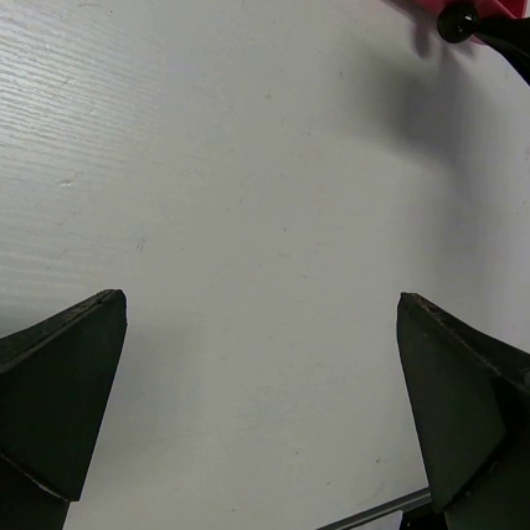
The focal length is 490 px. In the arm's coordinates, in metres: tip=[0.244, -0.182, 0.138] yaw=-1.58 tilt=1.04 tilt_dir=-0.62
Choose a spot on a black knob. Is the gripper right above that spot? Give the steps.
Black knob: pixel (457, 20)
Where the gripper would land: (90, 262)
Error right in the image ≈ 0.262 m
Error up in the image ≈ 0.163 m
Image right, in the arm's axes = (cos(yaw), sin(yaw)) = (cos(-1.58), sin(-1.58)) = (-0.009, -1.000)
Image up, in the arm's axes = (-sin(yaw), cos(yaw)) = (1.000, -0.009)
Move = error right × image right + error up × image up = 0.262 × (-0.009, -1.000) + 0.163 × (1.000, -0.009) = (0.161, -0.263) m
Target = tip + move = (0.244, -0.182) + (0.161, -0.263) = (0.405, -0.445) m
Length of the move = √(0.161² + (-0.263)²) = 0.308 m
Lined up (within 0.02 m)? 0.308 ≥ 0.02, so no
